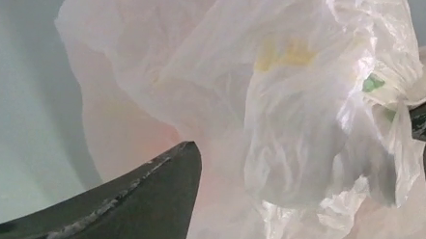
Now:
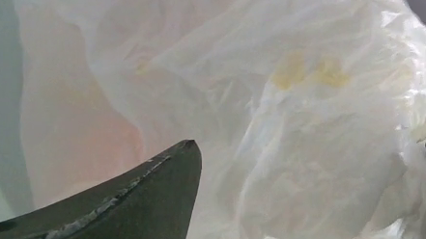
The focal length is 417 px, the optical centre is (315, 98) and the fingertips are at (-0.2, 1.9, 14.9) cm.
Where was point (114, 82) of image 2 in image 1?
[142, 95]
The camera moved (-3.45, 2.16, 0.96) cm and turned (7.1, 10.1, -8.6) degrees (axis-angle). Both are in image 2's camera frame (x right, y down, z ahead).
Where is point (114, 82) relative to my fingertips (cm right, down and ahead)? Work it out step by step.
In image 1: (142, 95)
Lens distortion: small
With the camera's turn undone = (142, 95) rotated by (-7.1, -10.1, 8.6) degrees = (46, 115)
Shift in x = 46 - 114 = -68 px
Pixels from centre = 46 - 315 = -269 px
Depth = (focal length * move right - pixels from centre * move ahead) / shift = (417 * (-3.45) - (-269) * 0.96) / (-68) = (-1438.65 - (-258.24)) / (-68) = -1180.41 / (-68) = 17.4 cm
Right of the camera = (x - centre x) * depth / focal length = (114 - 315) * 17.4 / 417 = -8.4 cm
Down from the camera = (y - centre y) * depth / focal length = (82 - 98) * 17.4 / 417 = -0.7 cm
Offset = (right, down, depth) - fingertips = (-8.4, -0.7, 17.4) - (-0.2, 1.9, 14.9) = (-8.2, -2.6, 2.5) cm
Between the fingers? no
